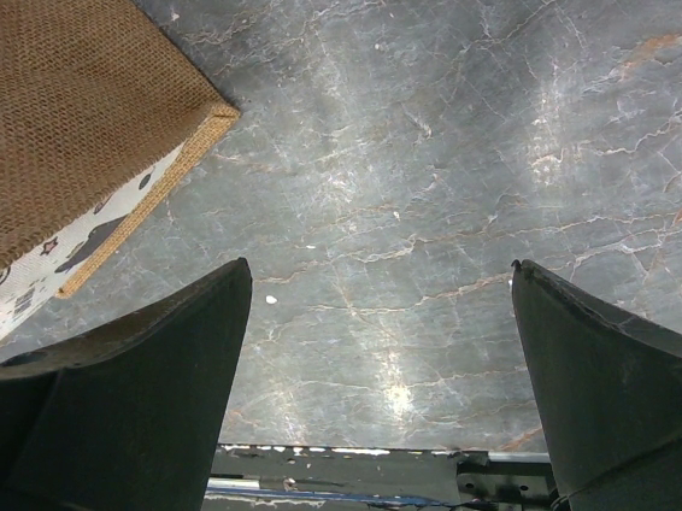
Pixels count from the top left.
The approach-axis offset between the TCP and the bag at (90, 101) is 8.3 cm.
Measured against the claw, the bag at (90, 101) lies left.
